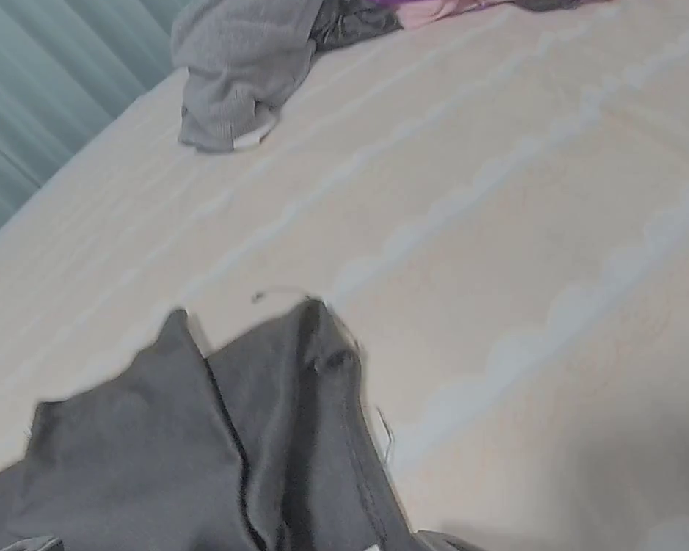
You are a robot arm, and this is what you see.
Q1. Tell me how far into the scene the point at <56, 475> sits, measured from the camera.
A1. Approximately 14.9 cm.

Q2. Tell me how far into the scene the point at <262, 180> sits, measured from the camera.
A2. The depth is 27.8 cm.

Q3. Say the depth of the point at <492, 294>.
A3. Around 15.0 cm.

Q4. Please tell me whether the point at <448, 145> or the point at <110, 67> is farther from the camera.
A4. My answer is the point at <110, 67>.

